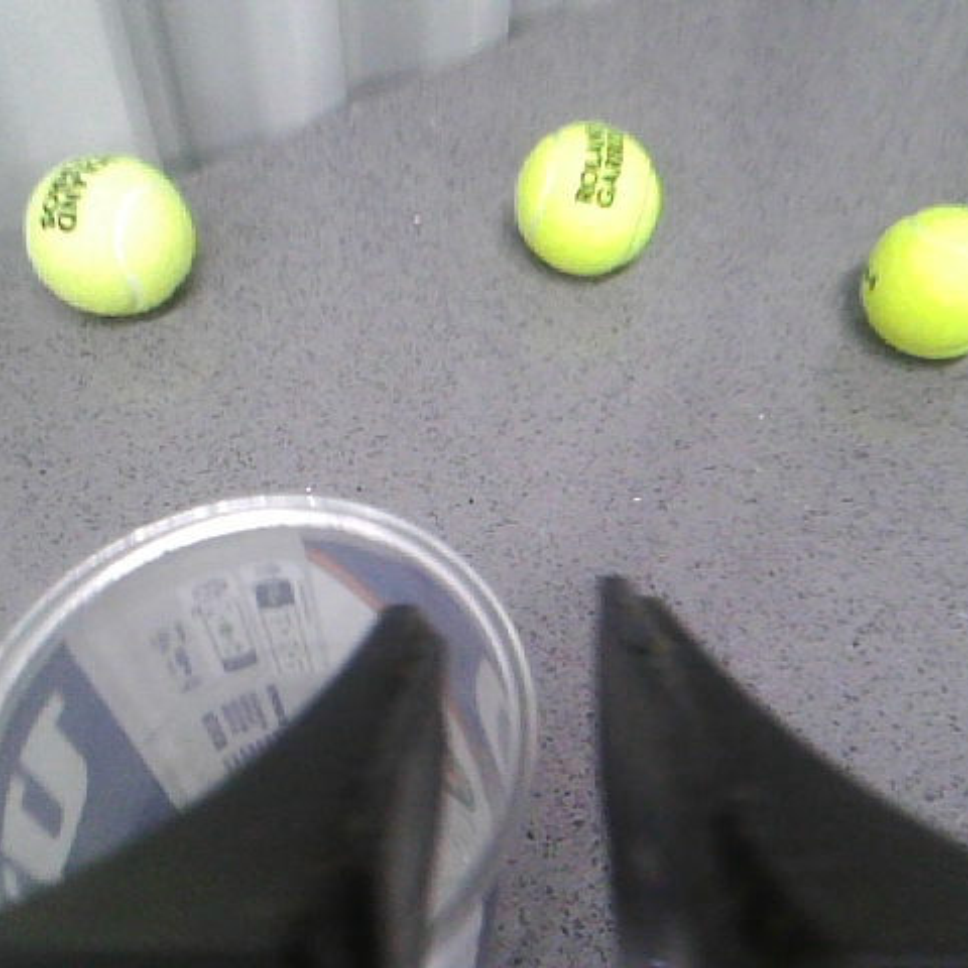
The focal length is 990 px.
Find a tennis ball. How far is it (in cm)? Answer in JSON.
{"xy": [107, 222], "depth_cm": 38.3}
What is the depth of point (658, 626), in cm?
11.3
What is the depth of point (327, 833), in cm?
6.8
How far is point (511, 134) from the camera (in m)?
0.538
